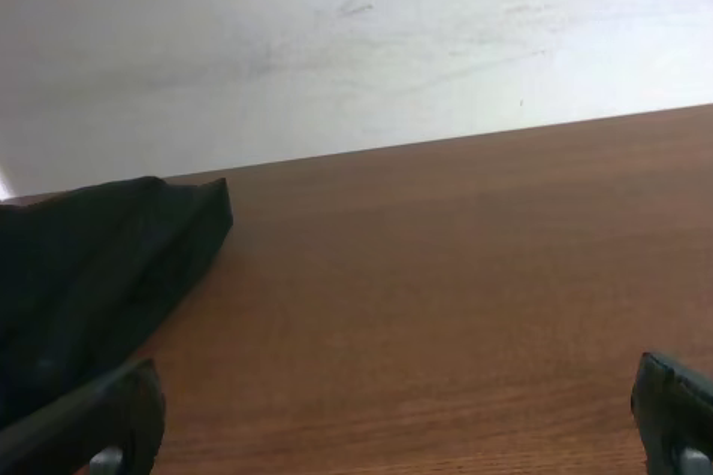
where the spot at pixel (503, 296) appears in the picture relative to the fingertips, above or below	above
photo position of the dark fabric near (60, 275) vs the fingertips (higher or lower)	higher
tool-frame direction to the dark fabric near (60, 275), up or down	down
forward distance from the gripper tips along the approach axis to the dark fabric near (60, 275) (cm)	22.0
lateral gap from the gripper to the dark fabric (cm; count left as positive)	24.7
